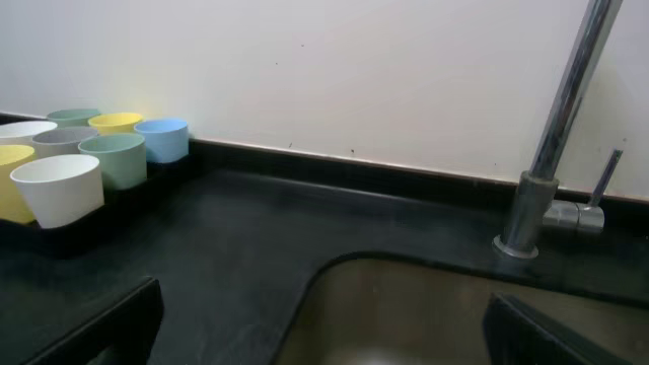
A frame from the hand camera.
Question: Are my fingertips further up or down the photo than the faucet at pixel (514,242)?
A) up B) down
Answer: B

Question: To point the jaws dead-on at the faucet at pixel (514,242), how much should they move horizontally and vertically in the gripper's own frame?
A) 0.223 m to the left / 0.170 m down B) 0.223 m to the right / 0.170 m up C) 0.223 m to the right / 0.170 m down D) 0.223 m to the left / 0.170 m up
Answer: C

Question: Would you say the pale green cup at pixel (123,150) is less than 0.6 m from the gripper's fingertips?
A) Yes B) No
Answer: A

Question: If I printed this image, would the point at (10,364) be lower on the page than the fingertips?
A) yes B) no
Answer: A

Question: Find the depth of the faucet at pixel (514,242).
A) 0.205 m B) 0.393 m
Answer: B

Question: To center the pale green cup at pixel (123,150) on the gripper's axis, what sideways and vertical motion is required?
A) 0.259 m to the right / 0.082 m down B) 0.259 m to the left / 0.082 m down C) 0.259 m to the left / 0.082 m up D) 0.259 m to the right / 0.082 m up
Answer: B

